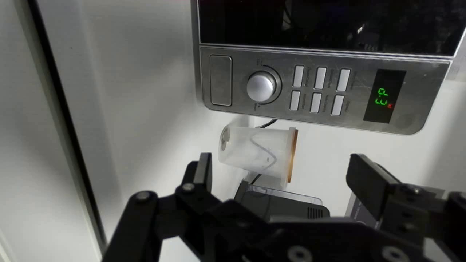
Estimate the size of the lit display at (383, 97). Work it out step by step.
Real span ≈ 5.1 cm
Edge pixels: (377, 122), (391, 69)
Span in the image = √((391 - 377)² + (122 - 69)²) = 55 px
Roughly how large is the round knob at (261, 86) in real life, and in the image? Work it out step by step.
Real span ≈ 3.2 cm
Edge pixels: (258, 101), (265, 71)
Span in the image = √((265 - 258)² + (101 - 71)²) = 31 px
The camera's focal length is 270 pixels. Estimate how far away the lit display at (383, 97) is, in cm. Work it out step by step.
Distance from the camera = focal length · real span / span in the image = 270 · 5.1 / 55 = 25.0 cm
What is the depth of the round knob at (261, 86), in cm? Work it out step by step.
Distance from the camera = focal length · real span / span in the image = 270 · 3.2 / 31 = 27.9 cm
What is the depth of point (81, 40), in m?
0.171
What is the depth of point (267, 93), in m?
0.272
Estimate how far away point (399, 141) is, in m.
0.666
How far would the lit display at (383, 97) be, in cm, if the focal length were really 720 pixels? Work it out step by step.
Distance from the camera = focal length · real span / span in the image = 720 · 5.1 / 55 = 66.8 cm
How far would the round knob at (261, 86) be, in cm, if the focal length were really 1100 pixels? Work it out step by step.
Distance from the camera = focal length · real span / span in the image = 1100 · 3.2 / 31 = 113.5 cm
